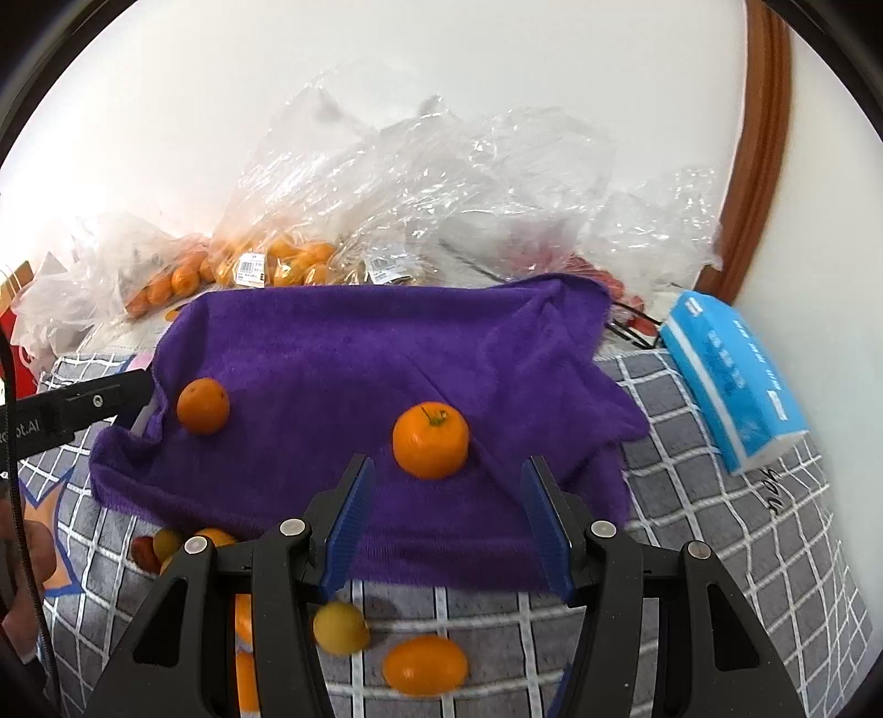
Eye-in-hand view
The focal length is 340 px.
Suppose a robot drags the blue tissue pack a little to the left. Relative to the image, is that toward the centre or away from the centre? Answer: toward the centre
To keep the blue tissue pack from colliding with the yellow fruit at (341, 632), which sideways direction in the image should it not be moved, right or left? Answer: left
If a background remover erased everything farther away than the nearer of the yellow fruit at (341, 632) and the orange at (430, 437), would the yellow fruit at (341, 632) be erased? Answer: no
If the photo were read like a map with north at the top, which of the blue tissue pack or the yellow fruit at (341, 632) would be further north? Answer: the blue tissue pack
